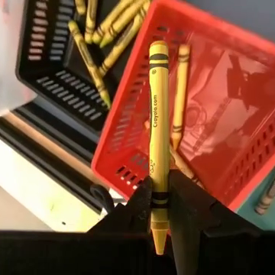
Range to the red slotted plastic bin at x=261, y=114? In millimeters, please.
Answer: It's roughly 193 millimeters from the lens.
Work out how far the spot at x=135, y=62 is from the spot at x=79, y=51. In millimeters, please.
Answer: Best guess: 106 millimeters.
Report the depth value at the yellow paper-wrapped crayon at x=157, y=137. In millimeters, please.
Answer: Roughly 99 millimeters from the viewpoint.
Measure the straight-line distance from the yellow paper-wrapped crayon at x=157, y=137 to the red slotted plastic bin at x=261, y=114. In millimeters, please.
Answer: The distance is about 128 millimeters.
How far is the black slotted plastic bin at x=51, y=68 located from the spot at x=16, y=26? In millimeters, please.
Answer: About 51 millimeters apart.
